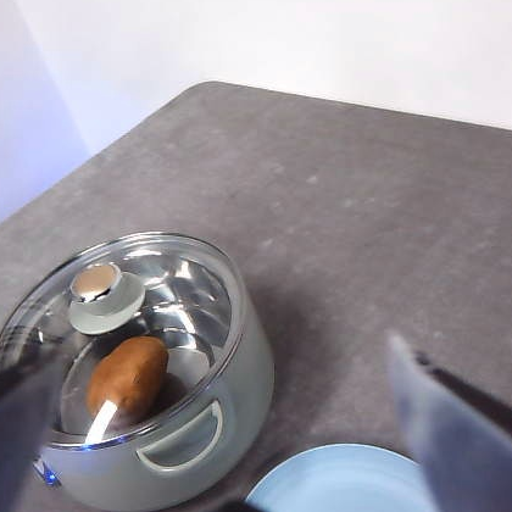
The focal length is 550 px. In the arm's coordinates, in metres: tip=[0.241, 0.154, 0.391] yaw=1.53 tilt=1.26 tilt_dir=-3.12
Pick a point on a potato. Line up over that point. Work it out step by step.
Potato: pixel (127, 379)
Going straight down, the gripper lands: below the picture
Gap right in the picture ~ -0.141 m
Gap up in the picture ~ 0.222 m
Picture right, in the arm's axes = (cos(yaw), sin(yaw)) = (cos(1.53), sin(1.53)) = (0.041, 0.999)
Picture up, in the arm's axes = (-sin(yaw), cos(yaw)) = (-0.999, 0.041)
Move = gap right * picture right + gap up * picture up = -0.141 * (0.041, 0.999) + 0.222 * (-0.999, 0.041) = (-0.228, -0.132) m
Goal = tip + move = (0.241, 0.154) + (-0.228, -0.132) = (0.013, 0.022) m
Distance to move = sqrt((-0.228)**2 + (-0.132)**2) = 0.263 m
Lined up before the move (within 0.02 m)? 0.263 >= 0.02, so no
